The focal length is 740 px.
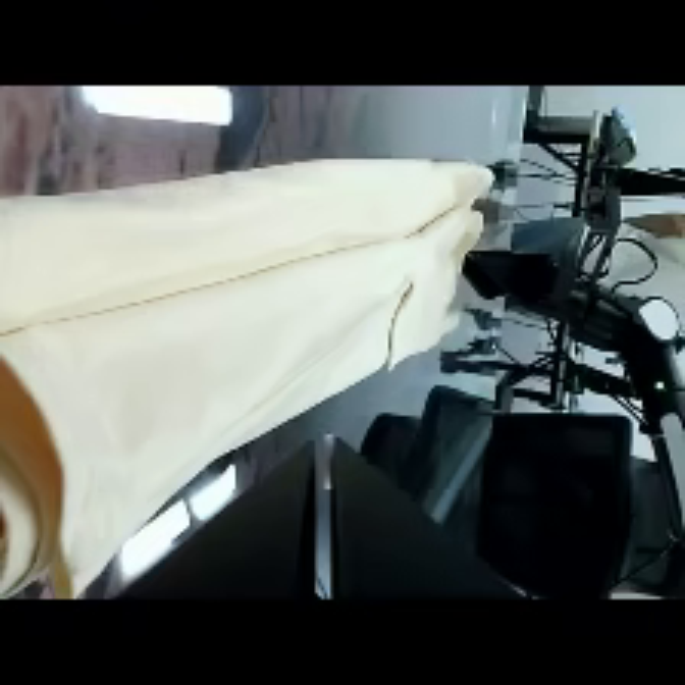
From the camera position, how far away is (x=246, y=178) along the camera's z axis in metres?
0.384

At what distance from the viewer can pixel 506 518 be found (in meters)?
1.863

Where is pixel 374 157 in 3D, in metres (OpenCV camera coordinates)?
(0.043, -0.154, 0.575)

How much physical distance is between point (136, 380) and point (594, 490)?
168.7 centimetres

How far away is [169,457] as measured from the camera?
1.096 feet

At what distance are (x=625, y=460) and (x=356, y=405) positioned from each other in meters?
1.372

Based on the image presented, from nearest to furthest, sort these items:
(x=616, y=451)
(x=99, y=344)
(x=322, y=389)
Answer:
(x=99, y=344)
(x=322, y=389)
(x=616, y=451)

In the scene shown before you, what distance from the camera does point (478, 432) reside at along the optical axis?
1227mm

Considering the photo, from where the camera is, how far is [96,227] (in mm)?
281

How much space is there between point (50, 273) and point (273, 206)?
16.1 cm

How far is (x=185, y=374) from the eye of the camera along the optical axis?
334 mm

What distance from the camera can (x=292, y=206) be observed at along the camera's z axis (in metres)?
0.415

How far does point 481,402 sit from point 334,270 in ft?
2.462

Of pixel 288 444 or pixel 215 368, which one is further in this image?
pixel 288 444

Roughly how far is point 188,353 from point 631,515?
168.7cm

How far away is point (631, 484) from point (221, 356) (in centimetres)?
166.3

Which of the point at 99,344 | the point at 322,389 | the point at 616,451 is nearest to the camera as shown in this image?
the point at 99,344

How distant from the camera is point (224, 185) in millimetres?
367

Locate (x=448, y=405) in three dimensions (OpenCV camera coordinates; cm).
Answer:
(16.7, 6.6, 95.3)

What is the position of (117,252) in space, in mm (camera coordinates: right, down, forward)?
(-80, -41, 291)

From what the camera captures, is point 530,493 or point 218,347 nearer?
point 218,347

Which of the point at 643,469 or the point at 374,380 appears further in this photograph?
the point at 643,469

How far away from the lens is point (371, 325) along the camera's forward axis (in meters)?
0.535
